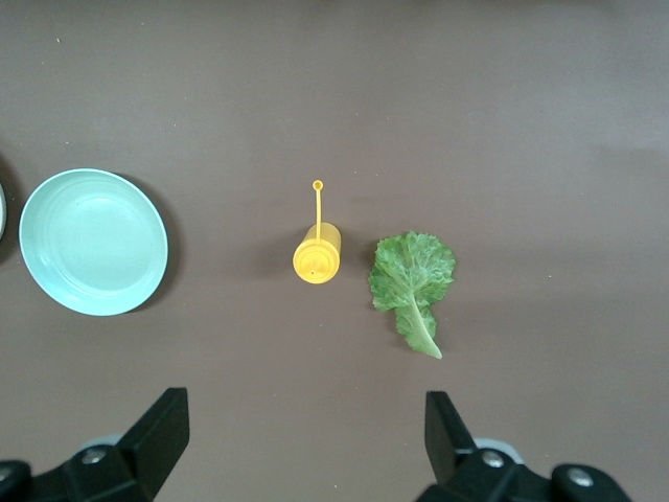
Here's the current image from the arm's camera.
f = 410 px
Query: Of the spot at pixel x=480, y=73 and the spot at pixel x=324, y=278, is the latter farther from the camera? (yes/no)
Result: No.
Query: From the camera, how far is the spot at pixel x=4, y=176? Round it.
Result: About 55 cm.
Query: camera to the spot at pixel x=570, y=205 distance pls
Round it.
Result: About 53 cm.
